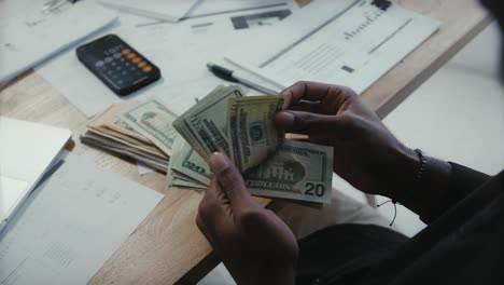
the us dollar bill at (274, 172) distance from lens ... 63 centimeters
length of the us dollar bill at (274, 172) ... 15 centimeters
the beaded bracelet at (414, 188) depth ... 67 centimeters
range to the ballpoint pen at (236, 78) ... 74 centimeters
